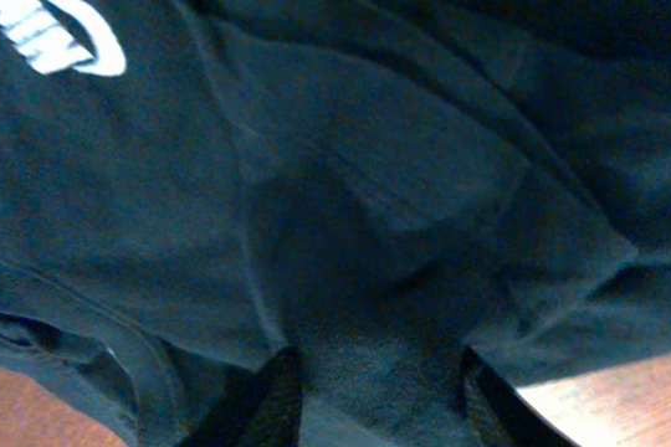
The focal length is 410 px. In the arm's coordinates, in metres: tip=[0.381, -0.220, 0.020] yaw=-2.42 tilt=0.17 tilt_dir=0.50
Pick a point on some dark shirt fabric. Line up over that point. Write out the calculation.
Dark shirt fabric: pixel (390, 250)
Spot straight below the gripper: (379, 347)
Offset right in the picture ≈ 0.001 m
Offset up in the picture ≈ 0.021 m
Picture right, in the arm's axes = (cos(yaw), sin(yaw)) = (cos(-2.42), sin(-2.42)) = (-0.751, -0.661)
Picture up, in the arm's axes = (-sin(yaw), cos(yaw)) = (0.661, -0.751)
Move = offset right × picture right + offset up × picture up = 0.001 × (-0.751, -0.661) + 0.021 × (0.661, -0.751) = (0.013, -0.016) m
Goal = tip + move = (0.381, -0.220) + (0.013, -0.016) = (0.394, -0.236) m
Length of the move = √(0.013² + (-0.016)²) = 0.021 m
Lined up before moving (within 0.02 m)? 0.021 ≥ 0.02, so no
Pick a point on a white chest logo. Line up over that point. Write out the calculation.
White chest logo: pixel (67, 39)
Spot straight below the gripper: (379, 347)
Offset right in the picture ≈ -0.078 m
Offset up in the picture ≈ 0.071 m
Picture right, in the arm's axes = (cos(yaw), sin(yaw)) = (cos(-2.42), sin(-2.42)) = (-0.751, -0.661)
Picture up, in the arm's axes = (-sin(yaw), cos(yaw)) = (0.661, -0.751)
Move = offset right × picture right + offset up × picture up = -0.078 × (-0.751, -0.661) + 0.071 × (0.661, -0.751) = (0.106, -0.002) m
Goal = tip + move = (0.381, -0.220) + (0.106, -0.002) = (0.487, -0.222) m
Length of the move = √(0.106² + (-0.002)²) = 0.106 m
Lined up before moving (within 0.02 m)? 0.106 ≥ 0.02, so no
